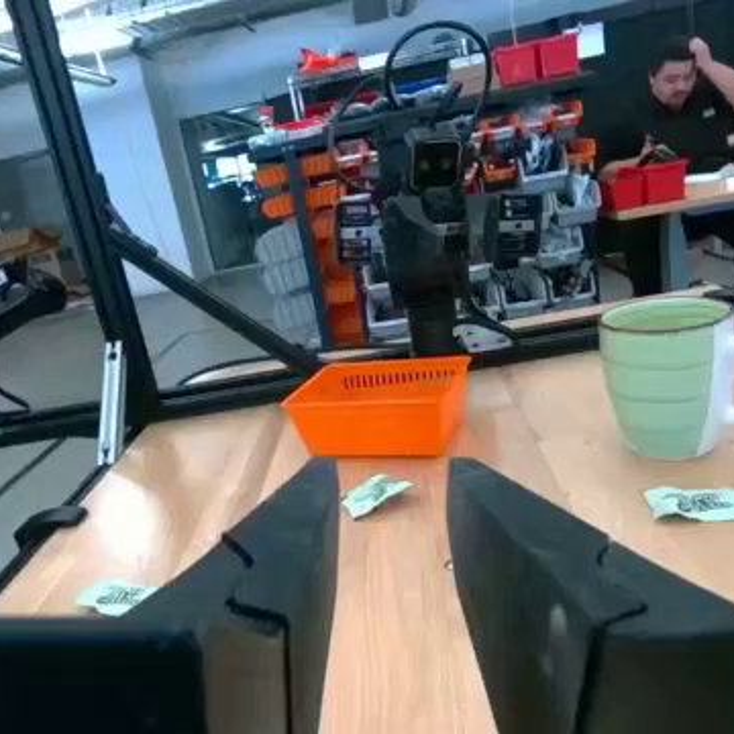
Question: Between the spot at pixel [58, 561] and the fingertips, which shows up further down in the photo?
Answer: the spot at pixel [58, 561]

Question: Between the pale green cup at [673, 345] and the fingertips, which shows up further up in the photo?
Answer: the pale green cup at [673, 345]

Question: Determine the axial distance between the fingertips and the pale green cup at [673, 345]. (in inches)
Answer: around 12.5 inches

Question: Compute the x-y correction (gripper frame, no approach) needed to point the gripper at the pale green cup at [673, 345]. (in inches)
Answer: 8.6 inches right, 3.2 inches down

